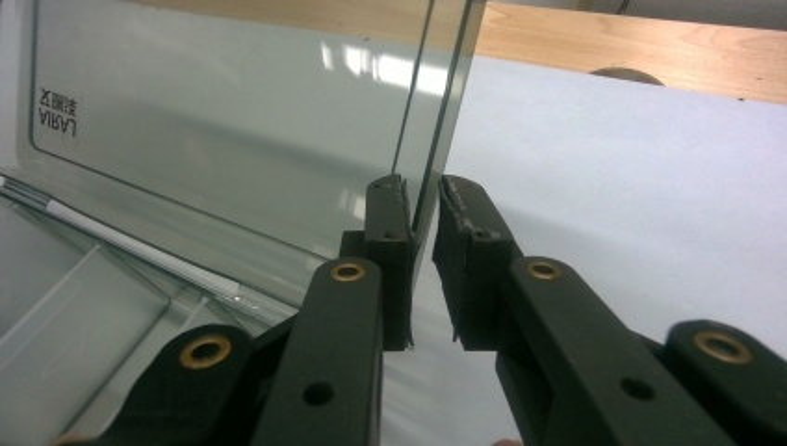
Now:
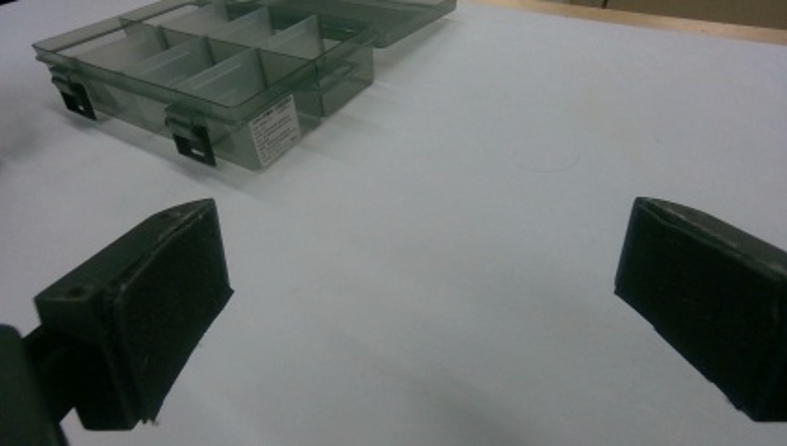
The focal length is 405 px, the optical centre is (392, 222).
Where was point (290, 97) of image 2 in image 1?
out of view
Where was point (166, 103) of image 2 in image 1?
out of view
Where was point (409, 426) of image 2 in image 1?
out of view
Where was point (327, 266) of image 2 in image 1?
out of view
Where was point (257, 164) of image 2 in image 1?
out of view
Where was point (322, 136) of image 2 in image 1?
out of view
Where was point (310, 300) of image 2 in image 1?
out of view
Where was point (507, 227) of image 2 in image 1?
out of view
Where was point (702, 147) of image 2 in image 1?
out of view
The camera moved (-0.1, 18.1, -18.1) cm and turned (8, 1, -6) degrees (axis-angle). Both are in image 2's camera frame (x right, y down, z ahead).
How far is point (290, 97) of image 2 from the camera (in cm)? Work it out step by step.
In image 1: out of view, so can't triangulate
Depth by eye ≈ 22.7 cm
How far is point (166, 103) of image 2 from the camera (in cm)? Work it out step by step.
In image 1: out of view, so can't triangulate
Depth by eye ≈ 22.1 cm
